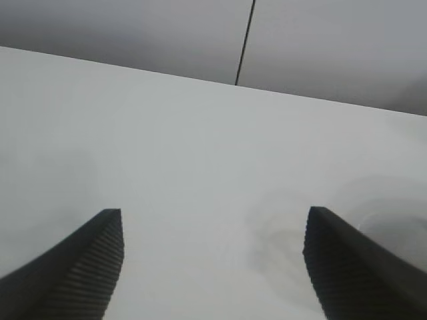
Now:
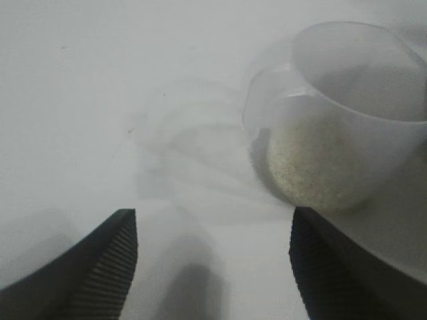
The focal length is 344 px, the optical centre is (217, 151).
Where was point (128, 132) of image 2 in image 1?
[238, 215]
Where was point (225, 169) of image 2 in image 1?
[290, 262]
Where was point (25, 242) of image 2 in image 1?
[172, 267]
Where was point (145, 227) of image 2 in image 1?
[235, 282]
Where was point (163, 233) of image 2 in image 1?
[244, 290]
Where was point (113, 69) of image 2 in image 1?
[237, 164]
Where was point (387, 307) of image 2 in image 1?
on the gripper
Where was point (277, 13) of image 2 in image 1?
[362, 147]
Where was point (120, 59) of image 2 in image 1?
[243, 158]
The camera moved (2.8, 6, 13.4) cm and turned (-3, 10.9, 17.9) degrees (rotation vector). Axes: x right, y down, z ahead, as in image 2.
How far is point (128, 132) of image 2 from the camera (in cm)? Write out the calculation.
Same point in image 1: (238, 215)
Lens distortion: small
Corrected for the turn = (238, 215) rotated by (3, -10.9, -17.9) degrees = (189, 198)
Parallax in y = 198 - 132 = 66 px
Pixels from centre = 198 - 151 = 47 px
Depth = (focal length * move down - pixels from centre * move ahead) / parallax = (344 * 6 - 47 * 13.4) / 66 = (2064 - 629.8) / 66 = 1434.2 / 66 = 21.7 cm
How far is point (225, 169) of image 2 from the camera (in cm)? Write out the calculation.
Same point in image 1: (290, 262)
Lens distortion: small
Corrected for the turn = (290, 262) rotated by (3, -10.9, -17.9) degrees = (250, 223)
Parallax in y = 223 - 169 = 54 px
Pixels from centre = 223 - 151 = 72 px
Depth = (focal length * move down - pixels from centre * move ahead) / parallax = (344 * 6 - 72 * 13.4) / 54 = (2064 - 964.8) / 54 = 1099.2 / 54 = 20.4 cm
